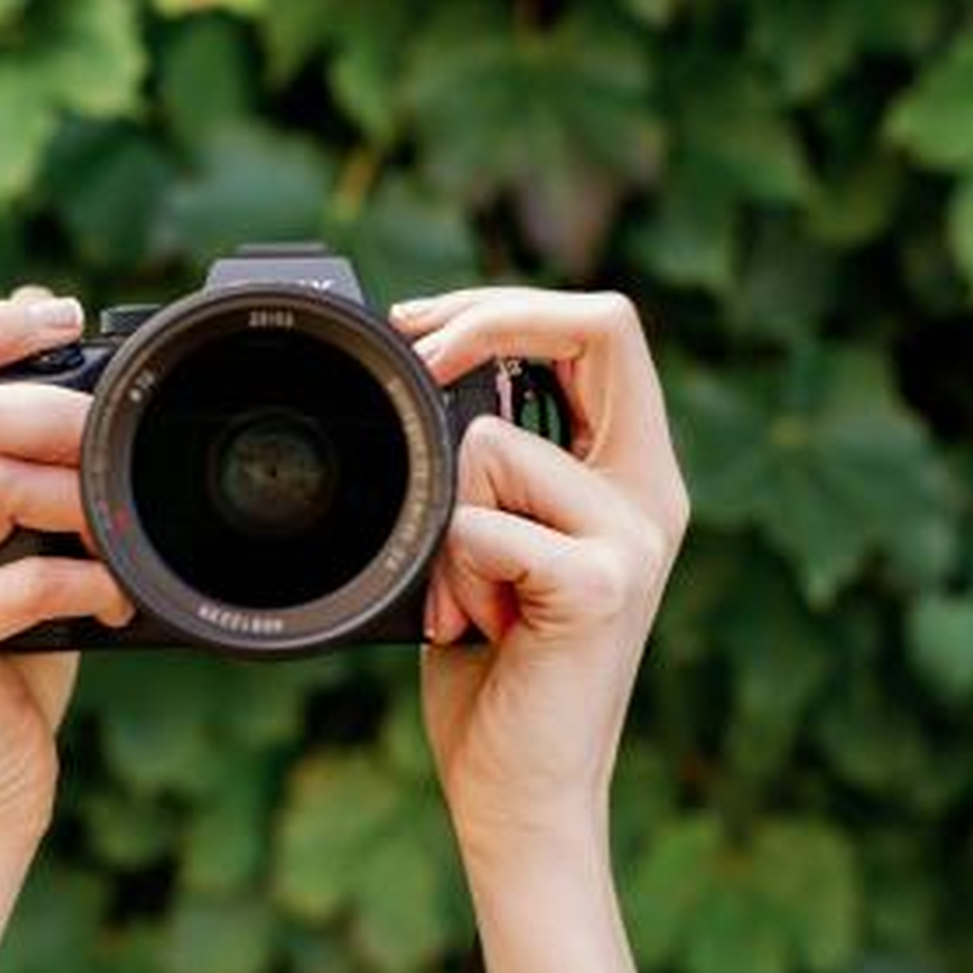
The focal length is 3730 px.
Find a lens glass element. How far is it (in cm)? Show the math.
Location: (267, 467)
Endpoints: (232, 603), (302, 334)
Span in pixels = √((302 − 232)² + (603 − 334)²) = 278 px
True span ≈ 6.0 cm
Depth = focal length × true span / span in pixels = 3730 × 6.0 / 278 = 80.5 cm
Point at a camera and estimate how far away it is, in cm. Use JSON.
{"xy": [264, 460], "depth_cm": 81.4}
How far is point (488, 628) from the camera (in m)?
0.803
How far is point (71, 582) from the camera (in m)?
0.787
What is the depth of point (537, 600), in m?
0.785
